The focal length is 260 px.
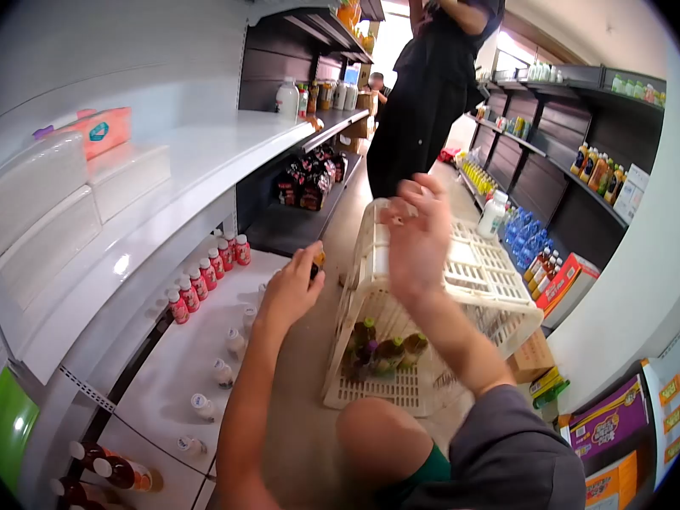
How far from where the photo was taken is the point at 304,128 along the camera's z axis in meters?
0.640

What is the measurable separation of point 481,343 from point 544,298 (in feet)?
3.887

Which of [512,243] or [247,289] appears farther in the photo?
[512,243]

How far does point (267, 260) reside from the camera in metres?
1.028

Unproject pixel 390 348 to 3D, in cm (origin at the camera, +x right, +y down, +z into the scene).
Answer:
(16.4, 30.1, 79.6)

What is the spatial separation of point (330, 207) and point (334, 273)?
0.417 metres

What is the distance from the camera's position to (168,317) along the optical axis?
2.823 ft

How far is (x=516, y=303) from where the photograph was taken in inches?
16.35

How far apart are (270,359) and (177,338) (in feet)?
1.803

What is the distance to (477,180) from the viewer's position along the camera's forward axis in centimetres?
232.1

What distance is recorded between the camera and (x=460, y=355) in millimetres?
299

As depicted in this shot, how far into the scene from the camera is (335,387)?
2.640ft

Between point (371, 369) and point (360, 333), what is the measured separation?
12.8 cm

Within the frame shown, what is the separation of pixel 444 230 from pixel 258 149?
36.7 cm

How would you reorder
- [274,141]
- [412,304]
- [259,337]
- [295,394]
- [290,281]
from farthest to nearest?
[295,394] > [274,141] > [290,281] > [259,337] > [412,304]

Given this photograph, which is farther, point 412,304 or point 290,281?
point 290,281

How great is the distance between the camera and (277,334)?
0.368 metres

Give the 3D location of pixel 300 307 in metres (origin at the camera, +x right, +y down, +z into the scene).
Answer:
(-0.060, 0.082, 0.399)

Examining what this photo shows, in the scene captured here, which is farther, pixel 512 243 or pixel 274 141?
pixel 512 243

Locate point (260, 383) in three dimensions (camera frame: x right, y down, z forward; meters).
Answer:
(-0.112, 0.184, 0.330)

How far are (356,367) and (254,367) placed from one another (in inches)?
22.57

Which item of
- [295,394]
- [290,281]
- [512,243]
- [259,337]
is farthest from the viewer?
[512,243]

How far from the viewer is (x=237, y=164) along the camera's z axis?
15.10 inches
